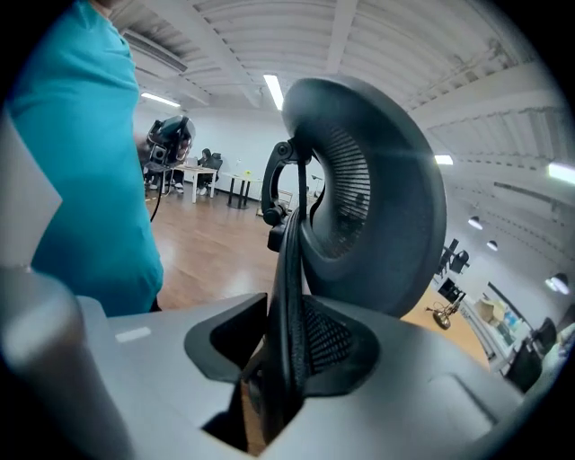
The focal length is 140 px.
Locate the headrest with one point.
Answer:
(377, 207)

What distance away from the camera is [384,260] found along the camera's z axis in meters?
0.081
